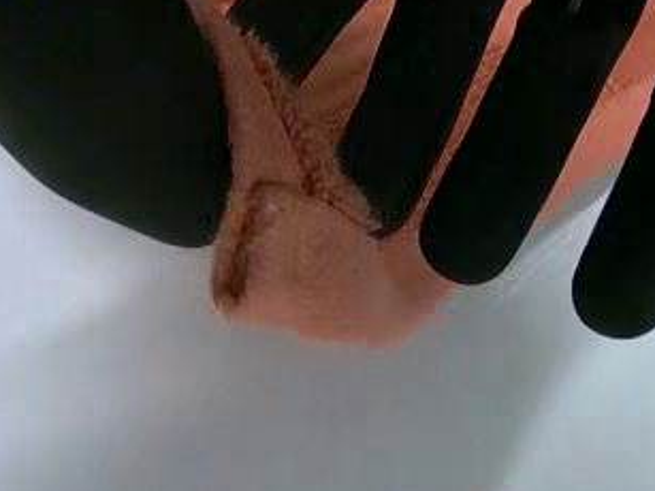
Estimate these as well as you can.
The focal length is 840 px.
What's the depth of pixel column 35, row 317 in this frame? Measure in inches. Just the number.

7.7

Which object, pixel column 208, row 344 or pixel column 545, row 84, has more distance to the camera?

pixel column 208, row 344

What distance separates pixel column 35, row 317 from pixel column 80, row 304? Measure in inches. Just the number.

0.4

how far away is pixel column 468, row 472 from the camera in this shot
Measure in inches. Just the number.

8.1

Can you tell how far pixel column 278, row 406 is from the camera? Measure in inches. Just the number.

7.9

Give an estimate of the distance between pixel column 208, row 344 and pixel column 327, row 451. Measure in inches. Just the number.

1.5

